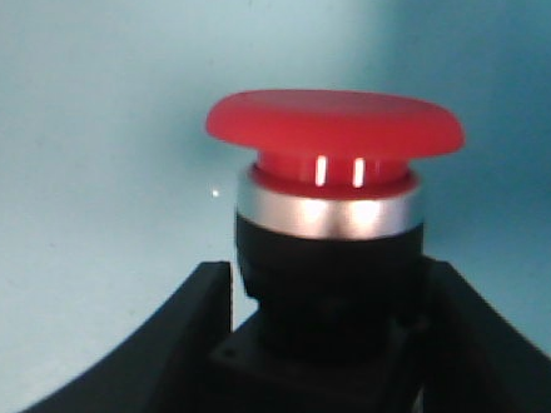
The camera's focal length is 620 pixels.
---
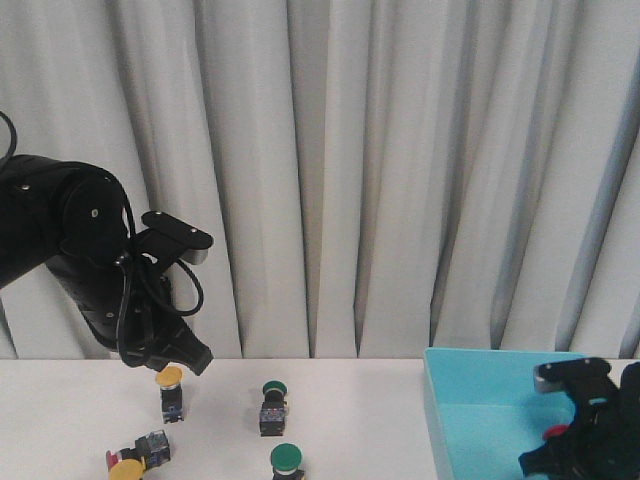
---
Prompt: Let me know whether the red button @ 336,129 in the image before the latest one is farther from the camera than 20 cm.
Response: no

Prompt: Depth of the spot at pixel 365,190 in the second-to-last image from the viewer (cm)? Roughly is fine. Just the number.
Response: 9

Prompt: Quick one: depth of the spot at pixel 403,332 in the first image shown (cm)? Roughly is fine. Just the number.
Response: 10

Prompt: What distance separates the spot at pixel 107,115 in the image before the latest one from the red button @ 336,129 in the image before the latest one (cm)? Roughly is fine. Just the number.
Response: 13

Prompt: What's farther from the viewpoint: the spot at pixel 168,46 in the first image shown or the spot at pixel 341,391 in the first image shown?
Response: spot at pixel 168,46 in the first image shown

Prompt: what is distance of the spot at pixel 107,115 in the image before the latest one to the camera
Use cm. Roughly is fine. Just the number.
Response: 20

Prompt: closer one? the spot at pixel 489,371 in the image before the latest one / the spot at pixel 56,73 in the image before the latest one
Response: spot at pixel 489,371 in the image before the latest one

